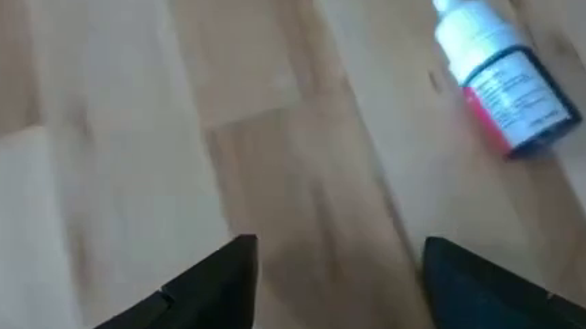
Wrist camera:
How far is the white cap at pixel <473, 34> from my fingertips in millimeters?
64mm
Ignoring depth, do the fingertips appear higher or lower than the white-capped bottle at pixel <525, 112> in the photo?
Lower
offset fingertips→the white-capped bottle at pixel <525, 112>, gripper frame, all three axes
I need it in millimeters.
Right by 40mm / up by 36mm / forward by 4mm
